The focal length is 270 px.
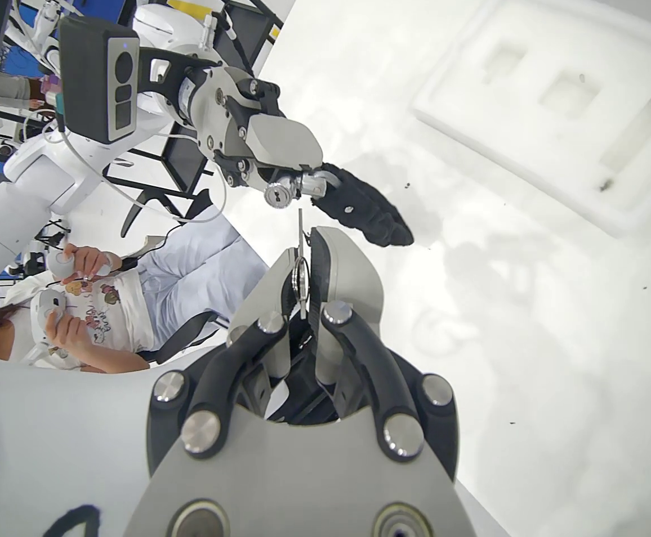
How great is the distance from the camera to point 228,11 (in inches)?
37.03

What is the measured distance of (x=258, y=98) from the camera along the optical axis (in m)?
0.188

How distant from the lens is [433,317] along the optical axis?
415 millimetres

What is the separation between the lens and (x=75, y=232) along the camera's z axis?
126.60 inches

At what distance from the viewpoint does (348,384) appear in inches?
3.24

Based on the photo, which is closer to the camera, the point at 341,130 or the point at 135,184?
the point at 341,130

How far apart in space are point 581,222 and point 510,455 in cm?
31.4

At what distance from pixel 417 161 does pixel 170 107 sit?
345mm

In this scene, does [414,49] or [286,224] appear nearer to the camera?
[414,49]

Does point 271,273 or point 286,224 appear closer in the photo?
point 271,273

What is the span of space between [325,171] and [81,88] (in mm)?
159

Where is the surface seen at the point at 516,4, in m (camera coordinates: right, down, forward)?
(0.251, -0.341, 0.302)

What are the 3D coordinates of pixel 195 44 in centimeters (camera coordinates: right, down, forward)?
(-12.7, -21.7, 23.1)

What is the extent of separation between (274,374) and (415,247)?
0.378 m

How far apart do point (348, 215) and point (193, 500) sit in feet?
0.653

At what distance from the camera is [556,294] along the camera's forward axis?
33.6 centimetres

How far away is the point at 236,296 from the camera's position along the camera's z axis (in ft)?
2.517

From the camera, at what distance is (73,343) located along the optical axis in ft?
2.024

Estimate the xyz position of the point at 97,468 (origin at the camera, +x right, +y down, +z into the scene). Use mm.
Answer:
(-242, 214, 270)

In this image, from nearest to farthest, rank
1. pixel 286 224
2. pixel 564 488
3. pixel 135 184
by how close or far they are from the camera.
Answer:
pixel 564 488
pixel 286 224
pixel 135 184

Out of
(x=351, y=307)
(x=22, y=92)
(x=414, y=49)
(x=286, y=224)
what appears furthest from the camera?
(x=22, y=92)

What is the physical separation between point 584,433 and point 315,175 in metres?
0.440

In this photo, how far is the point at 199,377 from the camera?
3.03 inches
